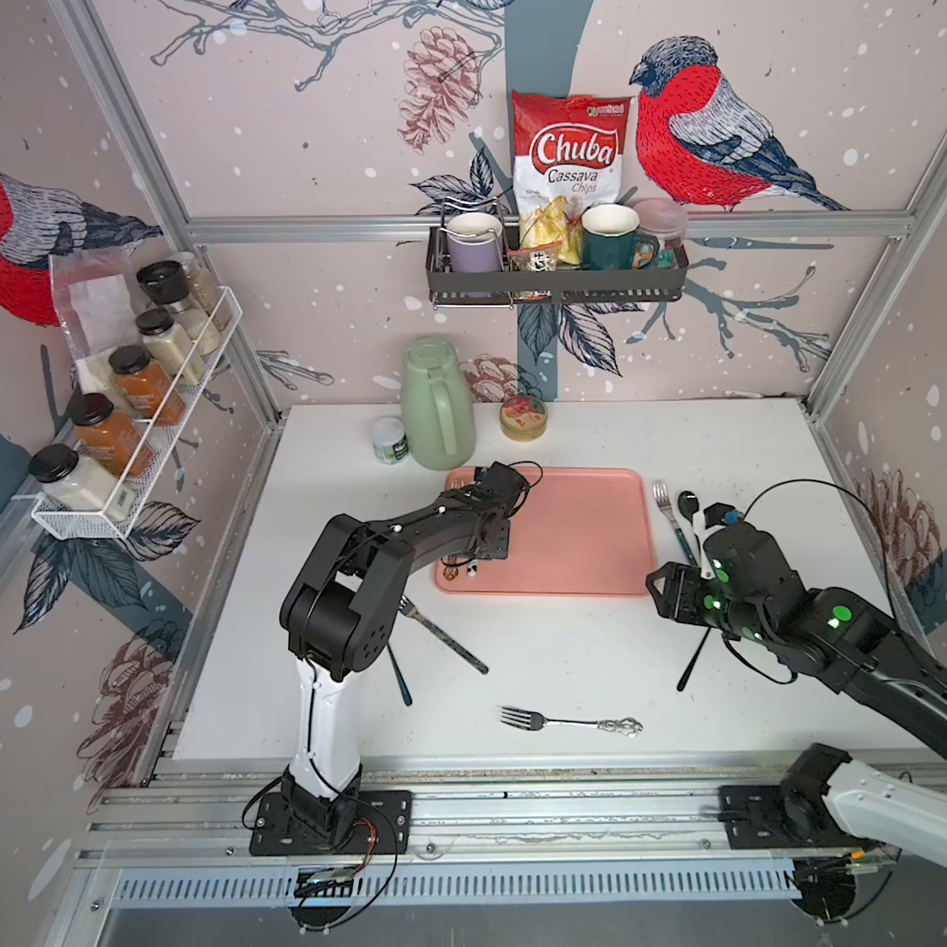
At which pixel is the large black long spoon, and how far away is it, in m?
(682, 683), 0.863 m
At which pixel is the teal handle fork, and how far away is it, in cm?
(659, 488), 108.0 cm
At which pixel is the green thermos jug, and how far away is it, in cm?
(438, 402), 95.8 cm
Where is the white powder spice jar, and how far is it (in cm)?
(75, 481), 61.0 cm
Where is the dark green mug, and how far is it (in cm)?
(611, 241), 82.7 cm
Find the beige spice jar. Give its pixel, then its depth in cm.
(165, 340), 77.0 cm
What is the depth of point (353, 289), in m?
1.077
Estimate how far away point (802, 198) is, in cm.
95.0
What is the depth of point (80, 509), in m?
0.636
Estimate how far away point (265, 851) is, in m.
0.723
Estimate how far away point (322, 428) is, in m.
1.211
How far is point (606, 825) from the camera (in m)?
0.751
